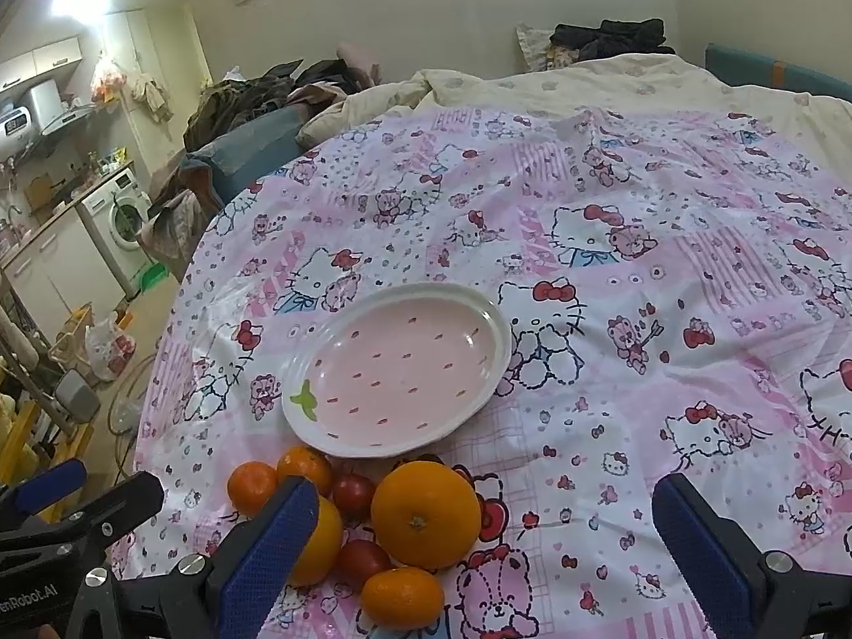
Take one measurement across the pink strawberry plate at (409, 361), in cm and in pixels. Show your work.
True size ≈ 19.5 cm
Edges: (284, 413), (506, 328)
Apparent size = √((506 − 284)² + (413 − 328)²) = 238 px
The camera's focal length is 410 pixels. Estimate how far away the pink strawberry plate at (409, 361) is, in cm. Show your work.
Depth = focal length × true size / apparent size = 410 × 19.5 / 238 = 33.6 cm
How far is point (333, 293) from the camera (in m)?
0.42
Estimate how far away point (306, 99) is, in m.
0.80
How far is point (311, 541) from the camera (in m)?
0.20
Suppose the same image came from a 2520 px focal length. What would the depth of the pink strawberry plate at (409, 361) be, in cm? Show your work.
Depth = focal length × true size / apparent size = 2520 × 19.5 / 238 = 206.5 cm
